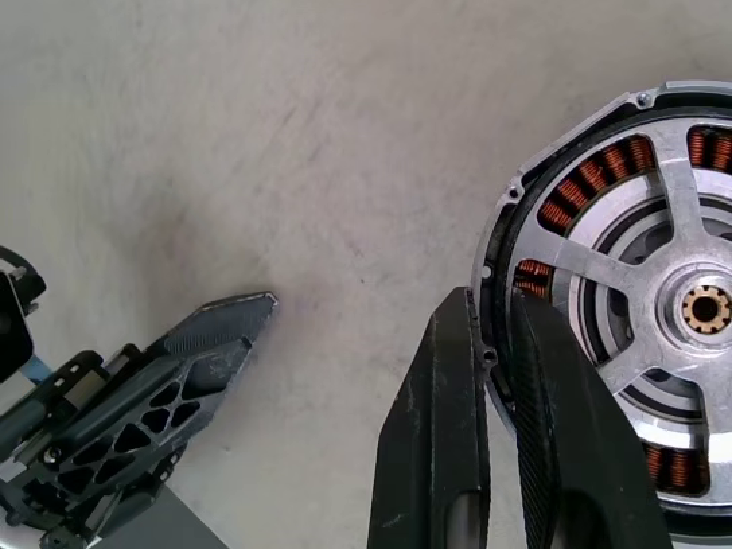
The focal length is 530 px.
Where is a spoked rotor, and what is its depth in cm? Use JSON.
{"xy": [704, 306], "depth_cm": 9.5}
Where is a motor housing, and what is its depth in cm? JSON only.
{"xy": [538, 193], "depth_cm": 10.4}
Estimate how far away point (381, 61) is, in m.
0.18
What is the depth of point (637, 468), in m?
0.06
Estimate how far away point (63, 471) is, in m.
0.16
